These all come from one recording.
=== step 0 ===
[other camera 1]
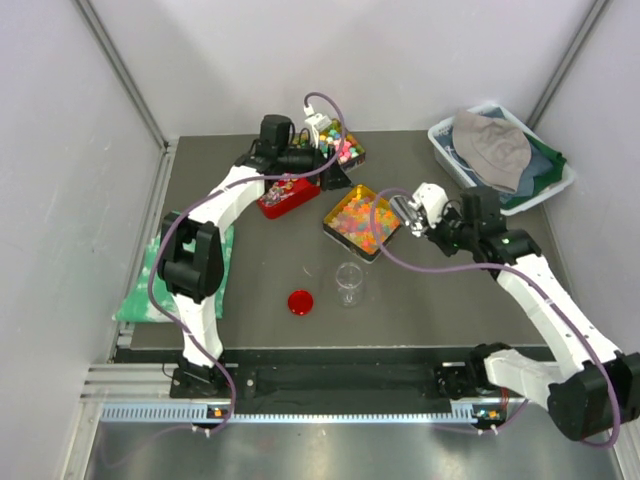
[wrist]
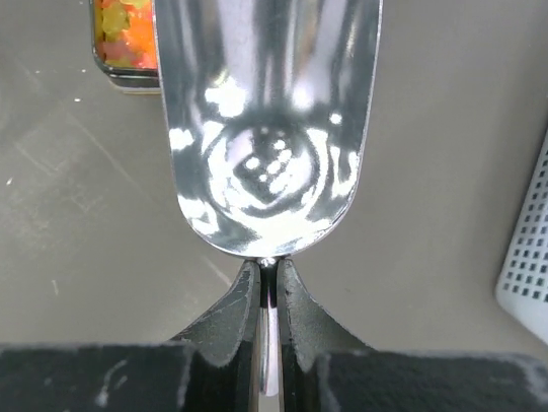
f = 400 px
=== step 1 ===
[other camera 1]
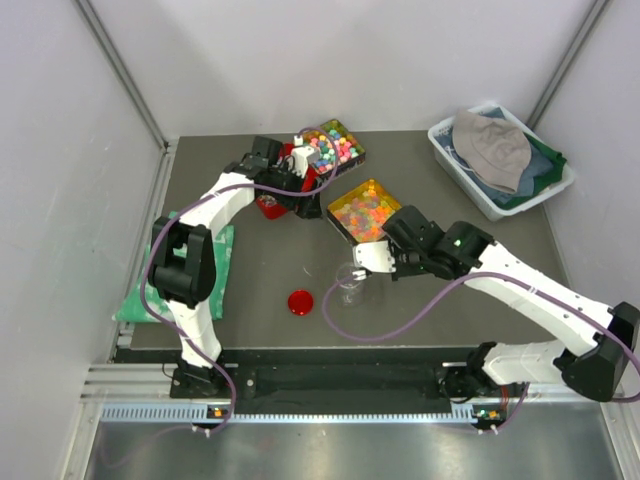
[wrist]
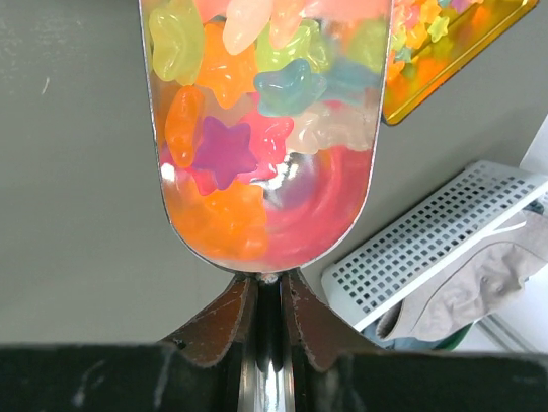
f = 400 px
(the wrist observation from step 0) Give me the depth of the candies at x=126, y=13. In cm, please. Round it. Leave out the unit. 27
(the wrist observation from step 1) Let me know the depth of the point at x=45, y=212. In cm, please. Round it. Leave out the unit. 29
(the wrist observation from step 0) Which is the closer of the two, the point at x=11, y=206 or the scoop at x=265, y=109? scoop at x=265, y=109
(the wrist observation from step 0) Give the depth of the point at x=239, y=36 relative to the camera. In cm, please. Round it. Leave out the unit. 11
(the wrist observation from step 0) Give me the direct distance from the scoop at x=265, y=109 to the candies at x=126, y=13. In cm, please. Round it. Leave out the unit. 21
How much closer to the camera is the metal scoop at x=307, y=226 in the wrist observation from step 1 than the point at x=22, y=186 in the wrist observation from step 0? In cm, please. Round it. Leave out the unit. 16
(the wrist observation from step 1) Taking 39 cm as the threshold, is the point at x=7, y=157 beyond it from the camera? no
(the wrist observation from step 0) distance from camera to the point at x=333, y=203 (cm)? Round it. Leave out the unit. 13
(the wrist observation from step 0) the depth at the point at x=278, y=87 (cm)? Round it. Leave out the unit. 12
